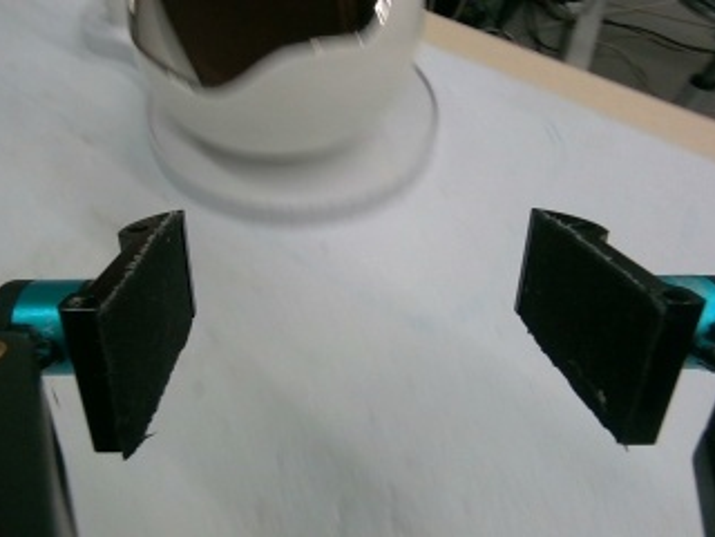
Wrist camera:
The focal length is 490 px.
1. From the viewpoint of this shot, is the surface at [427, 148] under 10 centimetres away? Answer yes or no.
No
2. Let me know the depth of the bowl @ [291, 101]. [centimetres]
19.2
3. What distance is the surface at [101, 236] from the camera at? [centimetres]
22.6
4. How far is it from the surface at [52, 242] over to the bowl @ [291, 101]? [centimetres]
13.5
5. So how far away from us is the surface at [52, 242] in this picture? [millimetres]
221
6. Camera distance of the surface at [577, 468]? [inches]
7.4
